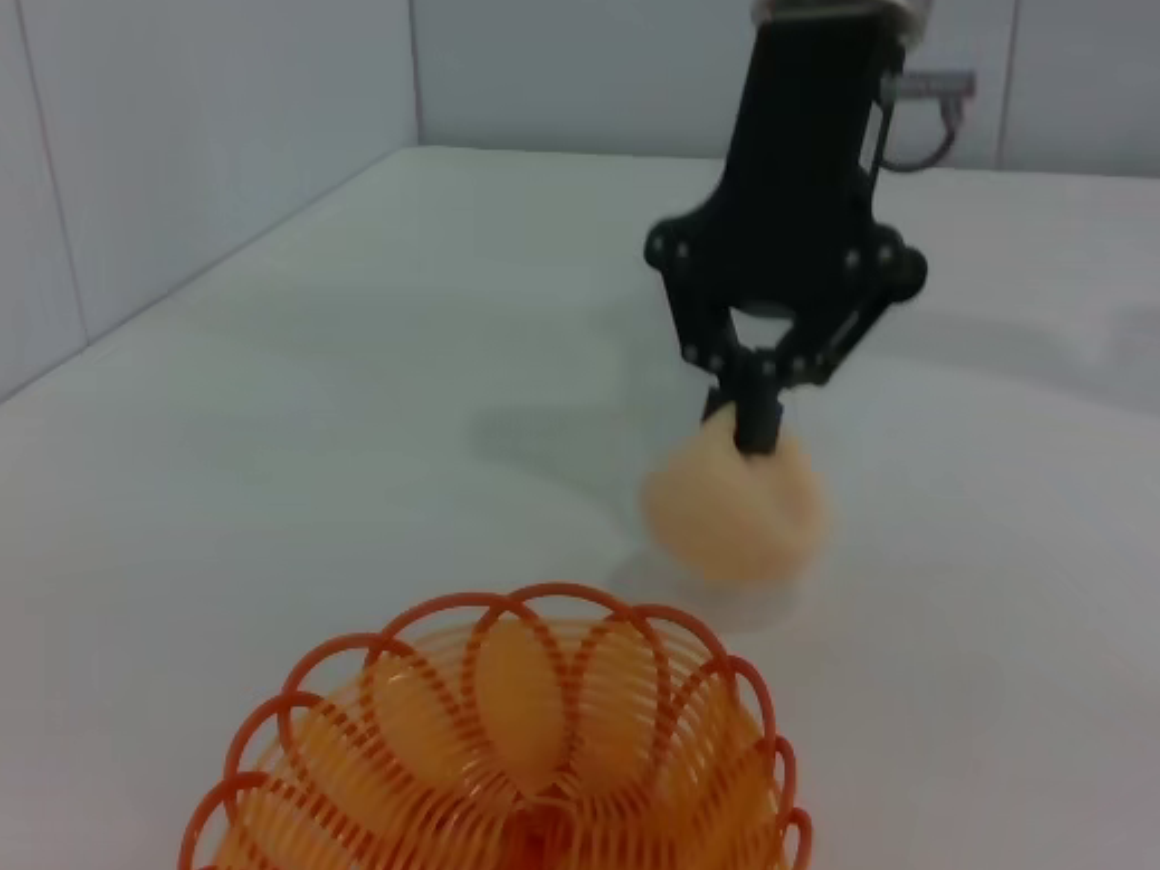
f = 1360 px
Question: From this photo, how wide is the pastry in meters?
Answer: ~0.054m

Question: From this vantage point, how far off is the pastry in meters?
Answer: ~0.428m

